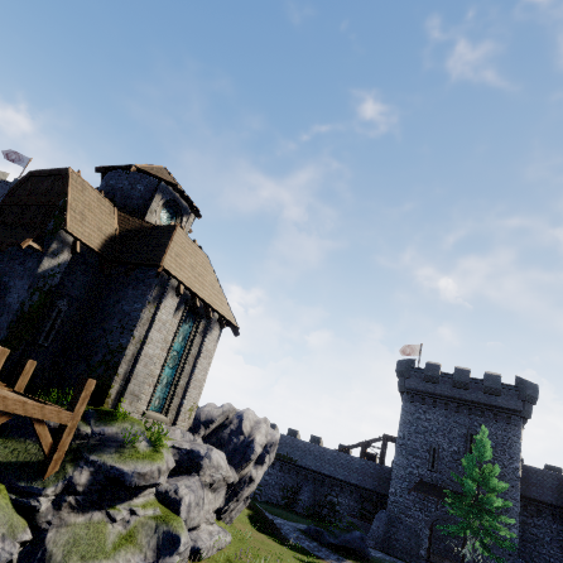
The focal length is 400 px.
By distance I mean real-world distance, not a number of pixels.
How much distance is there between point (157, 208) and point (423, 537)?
3510 cm

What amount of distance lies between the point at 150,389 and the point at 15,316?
19.4ft

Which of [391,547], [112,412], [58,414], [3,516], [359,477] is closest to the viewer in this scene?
[3,516]

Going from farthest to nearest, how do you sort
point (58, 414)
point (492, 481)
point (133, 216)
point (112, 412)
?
point (492, 481), point (133, 216), point (112, 412), point (58, 414)

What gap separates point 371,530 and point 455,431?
11666 millimetres

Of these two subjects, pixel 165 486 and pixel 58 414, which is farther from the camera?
pixel 165 486

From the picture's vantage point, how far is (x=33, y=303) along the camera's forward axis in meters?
14.3

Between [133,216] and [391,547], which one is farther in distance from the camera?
[391,547]

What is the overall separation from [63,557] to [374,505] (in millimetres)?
37991

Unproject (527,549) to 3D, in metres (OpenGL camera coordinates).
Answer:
(20.15, -22.25, -36.37)

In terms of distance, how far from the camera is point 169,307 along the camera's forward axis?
16828 millimetres

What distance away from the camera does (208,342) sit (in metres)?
19.7

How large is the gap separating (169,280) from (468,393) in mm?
33518

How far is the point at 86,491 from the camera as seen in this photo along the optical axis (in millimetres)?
11242

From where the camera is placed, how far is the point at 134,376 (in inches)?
604

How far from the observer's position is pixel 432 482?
125 feet

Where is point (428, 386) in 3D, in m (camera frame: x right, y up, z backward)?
(14.05, -10.19, -41.14)

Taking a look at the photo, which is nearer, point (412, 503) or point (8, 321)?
point (8, 321)

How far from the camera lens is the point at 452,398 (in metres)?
40.1

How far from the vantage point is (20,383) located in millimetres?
12736

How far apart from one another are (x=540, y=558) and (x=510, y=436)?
30.9 ft

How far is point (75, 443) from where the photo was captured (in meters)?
11.9

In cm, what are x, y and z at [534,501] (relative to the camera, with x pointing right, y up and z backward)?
(2137, -1876, -3730)
